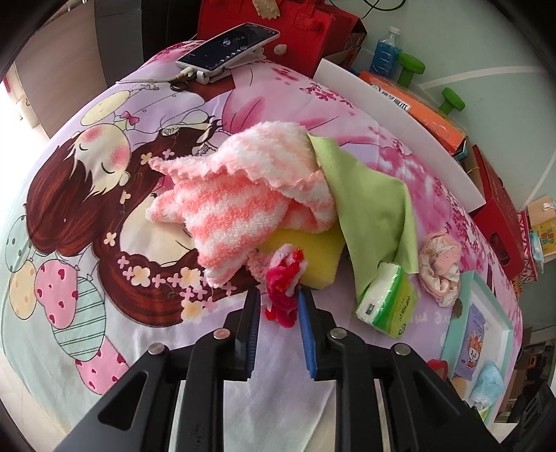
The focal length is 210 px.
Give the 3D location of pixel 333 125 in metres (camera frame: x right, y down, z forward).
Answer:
(0.072, -0.144, 0.238)

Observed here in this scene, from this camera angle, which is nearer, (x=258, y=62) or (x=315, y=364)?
(x=315, y=364)

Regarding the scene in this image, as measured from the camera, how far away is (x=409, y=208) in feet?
0.48

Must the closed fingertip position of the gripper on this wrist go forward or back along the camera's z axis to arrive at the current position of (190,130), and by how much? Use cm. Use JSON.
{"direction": "forward", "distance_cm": 4.9}

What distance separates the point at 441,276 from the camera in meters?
0.18

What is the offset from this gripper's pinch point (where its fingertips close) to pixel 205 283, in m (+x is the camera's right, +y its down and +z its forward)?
(-0.051, -0.003, 0.015)

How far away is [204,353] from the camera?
0.07 m

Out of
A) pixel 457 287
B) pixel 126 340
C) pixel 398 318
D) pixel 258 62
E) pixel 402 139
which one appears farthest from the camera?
pixel 402 139

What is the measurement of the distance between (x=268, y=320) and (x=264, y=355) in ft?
0.09

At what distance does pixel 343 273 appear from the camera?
0.17 m

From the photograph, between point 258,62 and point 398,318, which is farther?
point 258,62

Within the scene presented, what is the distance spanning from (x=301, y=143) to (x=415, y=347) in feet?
0.73

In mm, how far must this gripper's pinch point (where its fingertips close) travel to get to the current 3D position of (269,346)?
44

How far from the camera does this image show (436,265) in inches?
7.05

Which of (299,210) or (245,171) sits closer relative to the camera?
(245,171)

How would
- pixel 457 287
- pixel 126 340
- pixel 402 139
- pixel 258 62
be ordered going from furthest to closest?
pixel 402 139 → pixel 258 62 → pixel 457 287 → pixel 126 340

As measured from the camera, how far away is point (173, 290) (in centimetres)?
13.8

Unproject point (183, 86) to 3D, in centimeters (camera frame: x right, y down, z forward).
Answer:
(-11.6, -19.0, 19.7)

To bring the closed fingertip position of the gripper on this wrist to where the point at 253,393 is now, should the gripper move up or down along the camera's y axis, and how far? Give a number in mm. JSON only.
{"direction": "down", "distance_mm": 78}

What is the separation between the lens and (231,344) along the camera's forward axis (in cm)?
7.5

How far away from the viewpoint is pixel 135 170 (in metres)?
0.15

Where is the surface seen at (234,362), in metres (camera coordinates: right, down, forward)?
(-0.016, 0.045, 0.068)

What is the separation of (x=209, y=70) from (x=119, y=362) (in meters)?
0.32

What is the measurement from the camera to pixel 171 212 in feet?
0.43

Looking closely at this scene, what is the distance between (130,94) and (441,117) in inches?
18.47

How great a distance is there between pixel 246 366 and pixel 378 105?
38.5 centimetres

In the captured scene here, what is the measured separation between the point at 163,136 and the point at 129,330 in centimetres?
17.3
